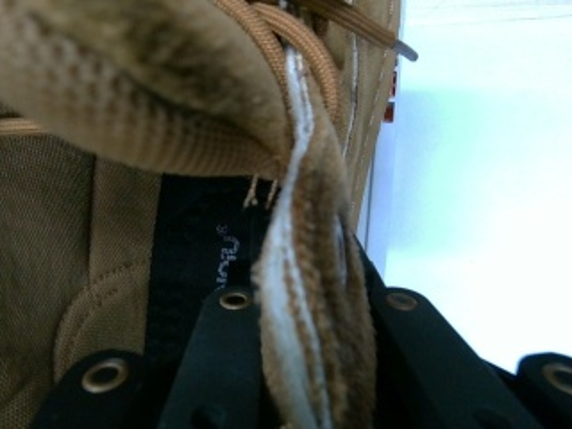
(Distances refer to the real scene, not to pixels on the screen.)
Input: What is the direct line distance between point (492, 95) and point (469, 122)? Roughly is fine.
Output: 3 cm
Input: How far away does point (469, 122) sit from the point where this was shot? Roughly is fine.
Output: 34 cm
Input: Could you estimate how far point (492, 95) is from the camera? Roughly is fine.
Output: 33 cm
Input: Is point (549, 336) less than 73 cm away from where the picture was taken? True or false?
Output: true
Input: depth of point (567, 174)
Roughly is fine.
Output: 33 cm
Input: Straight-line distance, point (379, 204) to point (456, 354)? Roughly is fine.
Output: 30 cm
